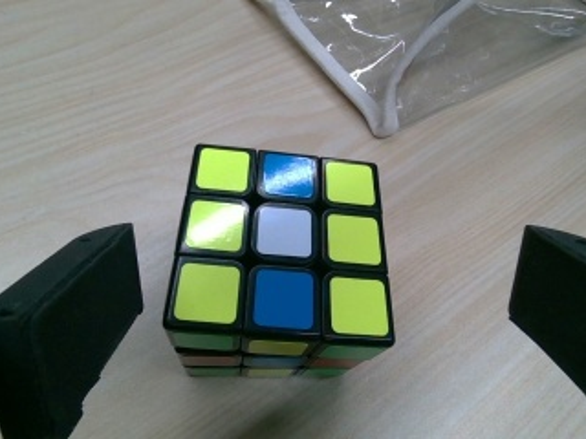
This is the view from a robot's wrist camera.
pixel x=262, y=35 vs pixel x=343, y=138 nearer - pixel x=343, y=138
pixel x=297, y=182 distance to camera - 0.115 m
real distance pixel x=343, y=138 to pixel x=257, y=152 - 0.094 m
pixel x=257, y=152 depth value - 0.119 m
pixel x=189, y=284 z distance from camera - 0.096 m
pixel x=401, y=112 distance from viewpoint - 0.218 m
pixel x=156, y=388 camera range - 0.134 m
